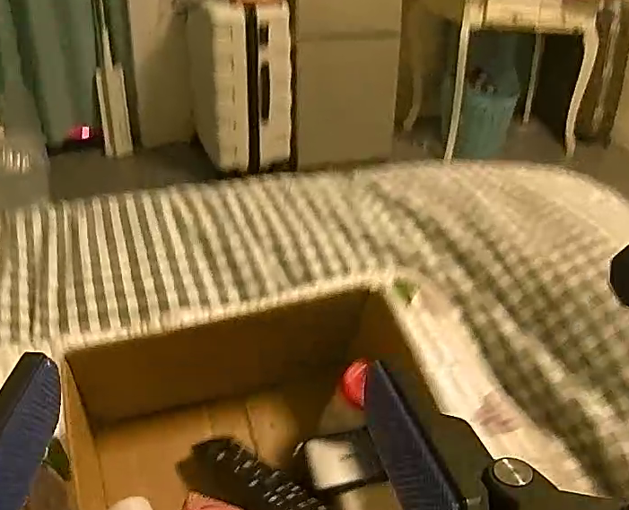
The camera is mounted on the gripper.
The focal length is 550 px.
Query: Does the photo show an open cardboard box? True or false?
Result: True.
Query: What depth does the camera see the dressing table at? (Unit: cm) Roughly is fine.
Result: Roughly 183 cm.
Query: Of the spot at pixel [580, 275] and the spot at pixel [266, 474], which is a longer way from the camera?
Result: The spot at pixel [580, 275].
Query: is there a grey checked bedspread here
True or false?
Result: True.
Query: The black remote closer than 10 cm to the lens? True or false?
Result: False.
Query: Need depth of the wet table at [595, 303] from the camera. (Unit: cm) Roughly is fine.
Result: The camera can't see the wet table from here.
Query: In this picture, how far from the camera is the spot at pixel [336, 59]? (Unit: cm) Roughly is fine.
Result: Roughly 183 cm.
